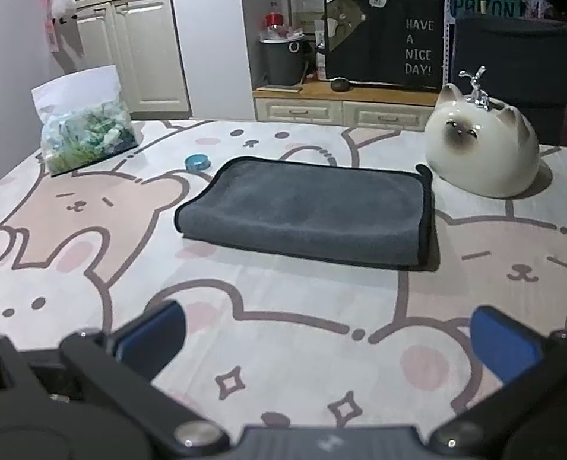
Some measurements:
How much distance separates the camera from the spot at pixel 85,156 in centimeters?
73.5 cm

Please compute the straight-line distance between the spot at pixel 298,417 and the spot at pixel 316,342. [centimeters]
8.2 cm

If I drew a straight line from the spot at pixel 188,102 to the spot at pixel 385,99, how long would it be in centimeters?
121.1 cm

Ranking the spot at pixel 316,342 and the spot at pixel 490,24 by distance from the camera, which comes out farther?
the spot at pixel 490,24

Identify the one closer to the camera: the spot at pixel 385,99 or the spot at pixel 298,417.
the spot at pixel 298,417

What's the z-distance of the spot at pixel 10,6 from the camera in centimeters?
94.0 cm

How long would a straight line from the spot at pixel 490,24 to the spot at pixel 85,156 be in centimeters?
108.5 cm

